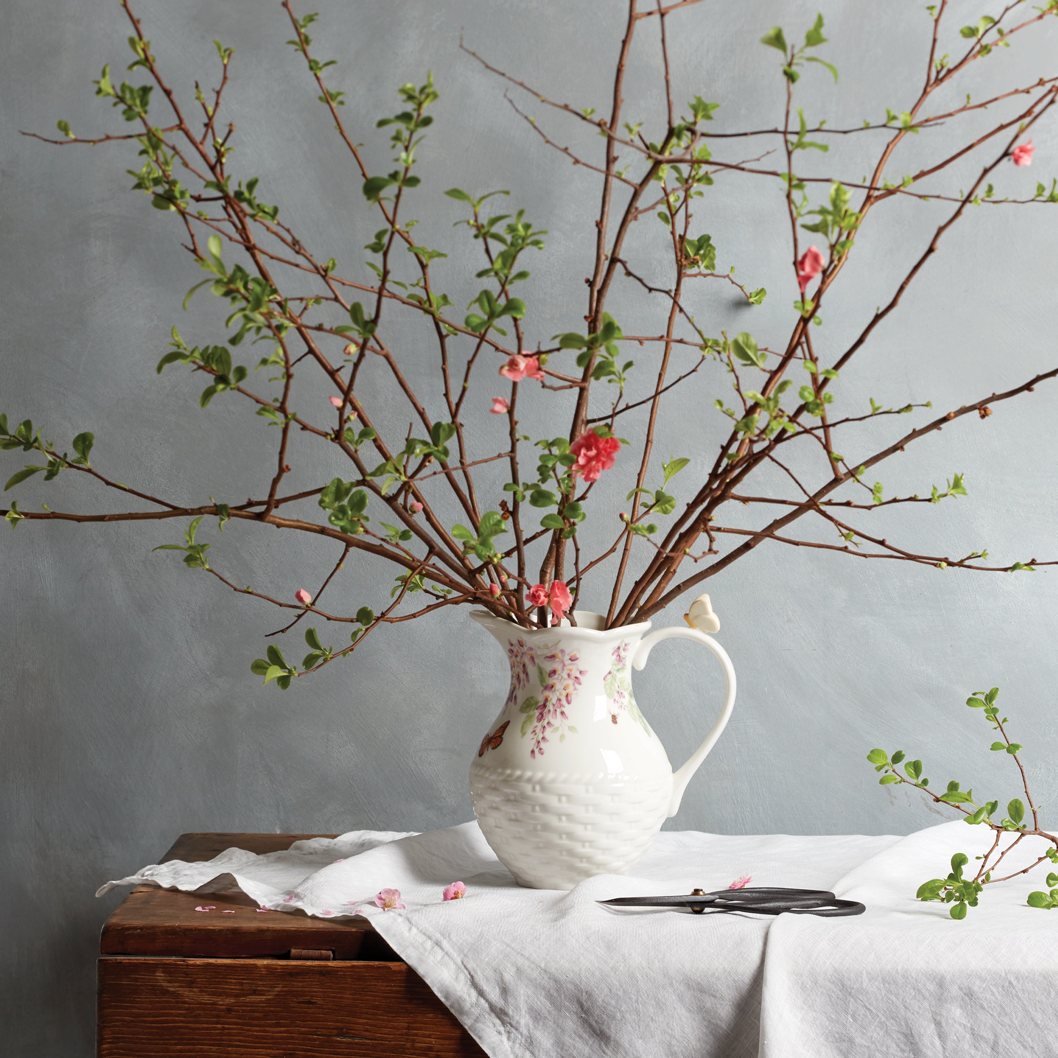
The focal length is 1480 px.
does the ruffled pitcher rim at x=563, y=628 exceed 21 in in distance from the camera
Yes
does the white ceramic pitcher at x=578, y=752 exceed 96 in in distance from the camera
No
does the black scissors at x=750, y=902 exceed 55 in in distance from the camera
No
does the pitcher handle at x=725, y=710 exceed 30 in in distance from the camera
Yes
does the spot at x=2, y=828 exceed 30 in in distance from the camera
Yes
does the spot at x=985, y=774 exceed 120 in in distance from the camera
No
